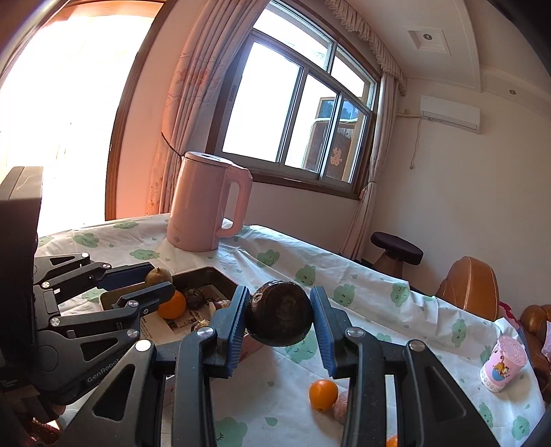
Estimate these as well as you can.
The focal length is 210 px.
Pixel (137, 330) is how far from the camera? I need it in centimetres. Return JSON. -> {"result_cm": 10.2}
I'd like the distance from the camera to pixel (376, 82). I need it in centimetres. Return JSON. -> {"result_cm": 180.1}
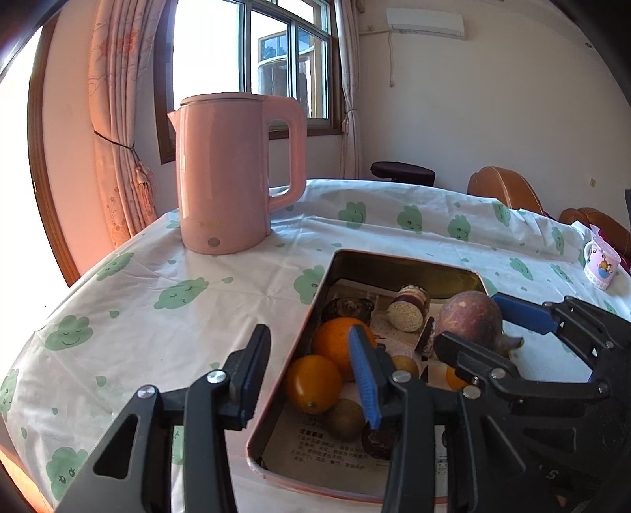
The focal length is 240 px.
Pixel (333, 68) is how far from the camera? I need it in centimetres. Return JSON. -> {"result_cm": 165.5}
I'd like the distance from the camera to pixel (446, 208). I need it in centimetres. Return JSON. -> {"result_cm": 35.8}
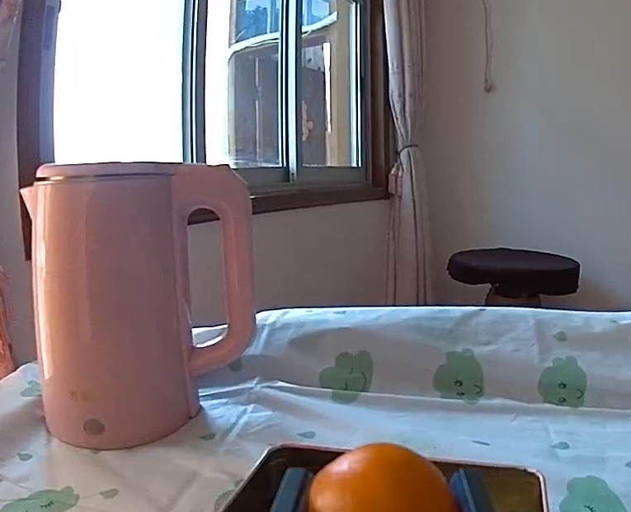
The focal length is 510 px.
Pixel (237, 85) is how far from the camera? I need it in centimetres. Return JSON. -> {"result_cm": 170.5}
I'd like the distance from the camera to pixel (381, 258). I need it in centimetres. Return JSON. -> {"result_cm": 241.0}
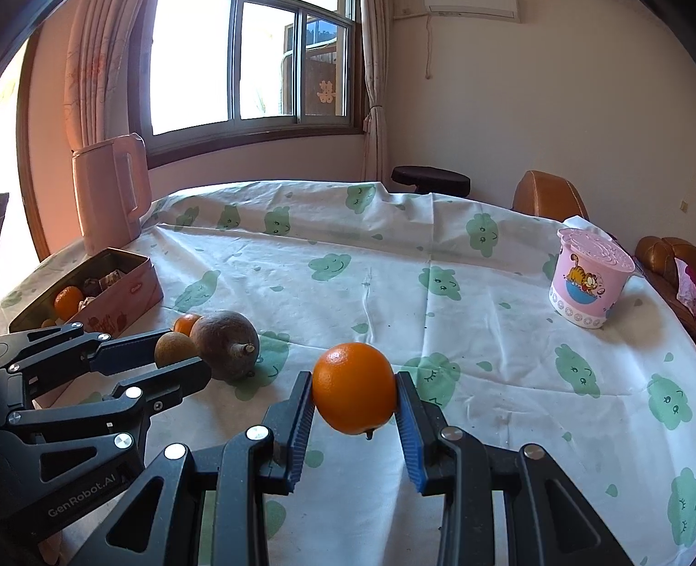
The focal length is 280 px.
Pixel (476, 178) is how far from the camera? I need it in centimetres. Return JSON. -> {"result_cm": 207.6}
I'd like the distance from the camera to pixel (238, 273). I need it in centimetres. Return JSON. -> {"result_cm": 30.1}
